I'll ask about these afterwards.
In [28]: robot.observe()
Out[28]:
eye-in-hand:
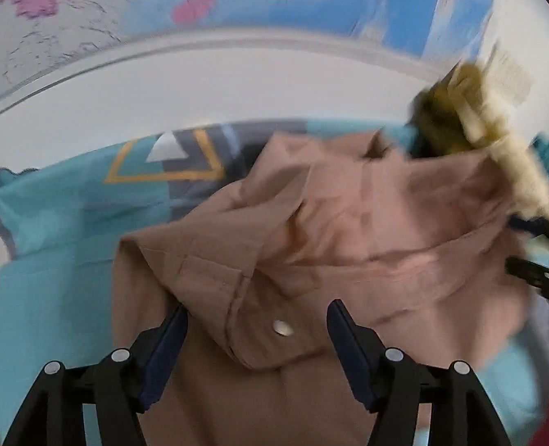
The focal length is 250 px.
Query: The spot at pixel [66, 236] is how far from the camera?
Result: About 8.7 inches
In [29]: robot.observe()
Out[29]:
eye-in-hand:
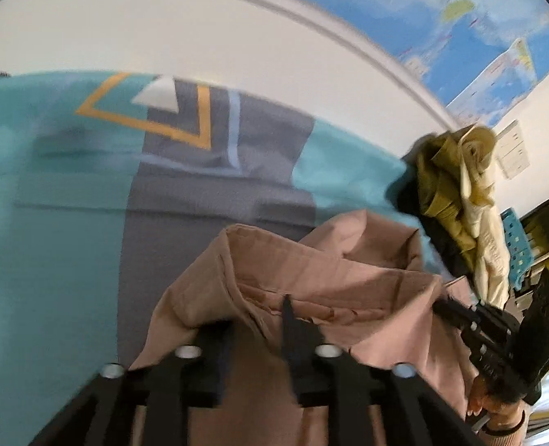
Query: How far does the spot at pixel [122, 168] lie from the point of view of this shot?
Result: About 7.4 inches
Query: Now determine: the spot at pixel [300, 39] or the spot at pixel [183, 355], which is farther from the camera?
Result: The spot at pixel [300, 39]
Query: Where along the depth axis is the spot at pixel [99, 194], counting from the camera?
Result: About 6.2 inches
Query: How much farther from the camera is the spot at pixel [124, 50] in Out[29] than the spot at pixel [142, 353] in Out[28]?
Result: 3.1 inches
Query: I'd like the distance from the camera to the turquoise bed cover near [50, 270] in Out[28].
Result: About 7.4 inches
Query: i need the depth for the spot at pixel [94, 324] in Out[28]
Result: About 6.6 inches
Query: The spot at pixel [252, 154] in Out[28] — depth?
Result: About 11.0 inches
